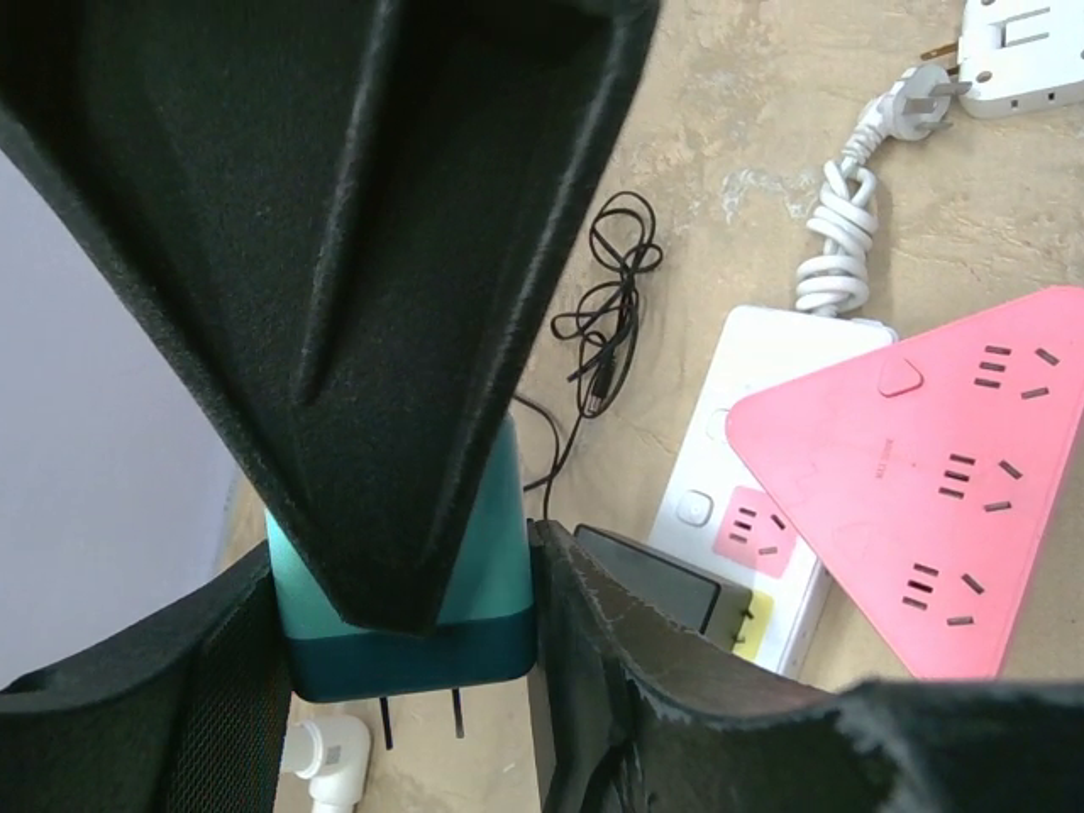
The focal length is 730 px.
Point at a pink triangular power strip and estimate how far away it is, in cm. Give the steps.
Position in the image: (905, 449)
Opposite edges: (906, 341), (1010, 633)
Apparent span = √((1010 - 906)² + (633 - 341)²) = 310 px
True span ≈ 10.9 cm
Depth = focal length × true span / apparent span = 730 × 10.9 / 310 = 25.7 cm
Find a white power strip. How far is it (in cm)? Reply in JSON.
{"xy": [720, 529], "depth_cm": 33.6}
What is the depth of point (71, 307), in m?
0.569
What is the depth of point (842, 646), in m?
0.319
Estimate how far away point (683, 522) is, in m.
0.349
